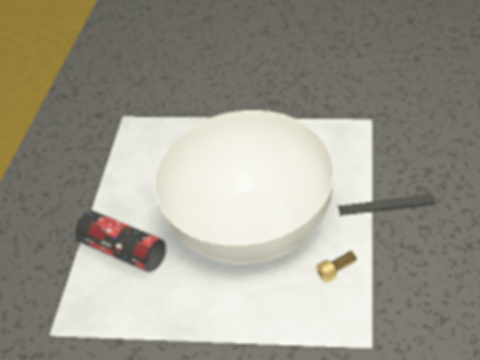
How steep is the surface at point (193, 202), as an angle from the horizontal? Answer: 42 deg
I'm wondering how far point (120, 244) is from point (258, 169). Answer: 9.9 in
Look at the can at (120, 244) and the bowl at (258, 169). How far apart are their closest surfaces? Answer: 1.0 in
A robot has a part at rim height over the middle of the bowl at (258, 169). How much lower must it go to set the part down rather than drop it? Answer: 4.4 in
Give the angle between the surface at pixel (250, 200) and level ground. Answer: 0 deg
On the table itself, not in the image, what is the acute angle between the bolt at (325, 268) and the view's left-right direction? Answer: 29 deg
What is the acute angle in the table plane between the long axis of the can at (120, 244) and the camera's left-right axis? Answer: 30 deg
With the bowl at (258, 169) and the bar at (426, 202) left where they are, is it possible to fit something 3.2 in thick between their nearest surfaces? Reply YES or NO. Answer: NO
